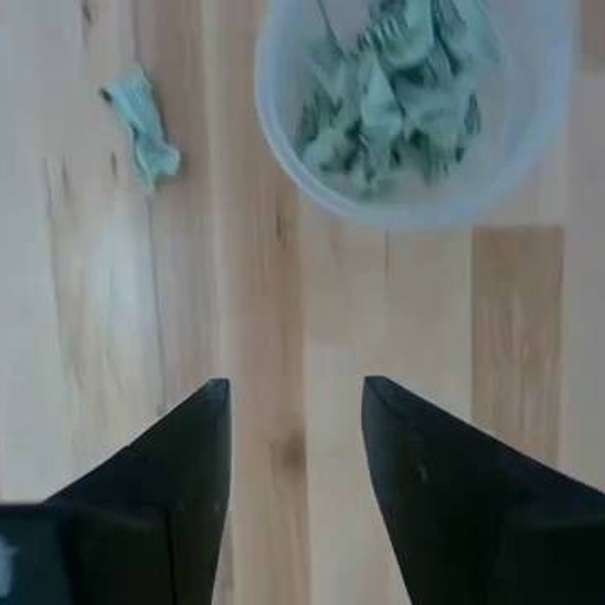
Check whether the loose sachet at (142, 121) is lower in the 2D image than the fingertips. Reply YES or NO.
NO

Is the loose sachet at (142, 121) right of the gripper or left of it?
Left

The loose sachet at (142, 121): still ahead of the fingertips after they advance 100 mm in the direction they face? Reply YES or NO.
YES

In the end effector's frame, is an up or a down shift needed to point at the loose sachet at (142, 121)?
Up

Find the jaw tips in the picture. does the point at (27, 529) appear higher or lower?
Lower

